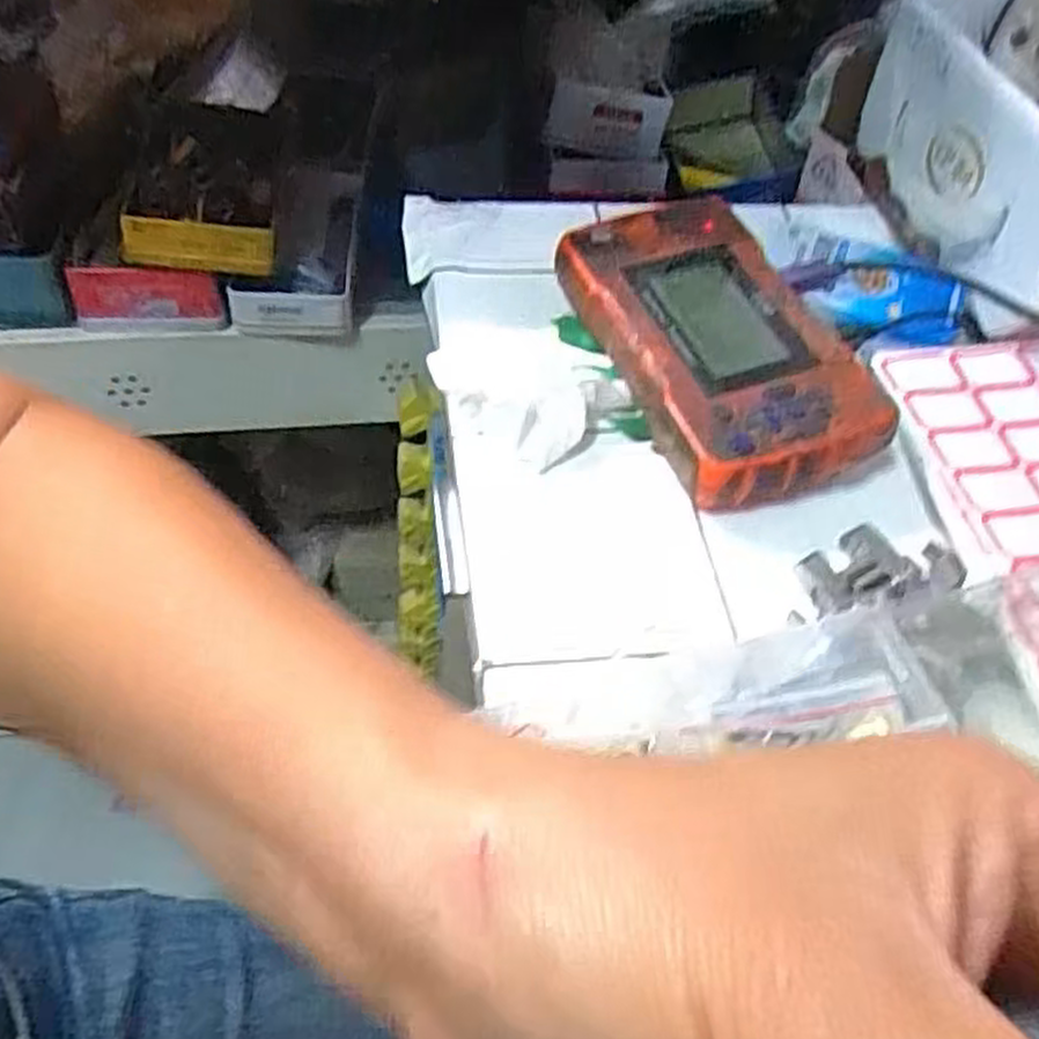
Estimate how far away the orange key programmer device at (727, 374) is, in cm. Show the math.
Opposite edges: (639, 211), (818, 489)
Physical size ~ 15.5 cm
Apparent size = sqrt((818 - 639)**2 + (489 - 211)**2) = 331 px
Focal length ~ 900 px
Distance from the camera = focal length * physical size / apparent size = 900 * 15.5 / 331 = 42.1 cm
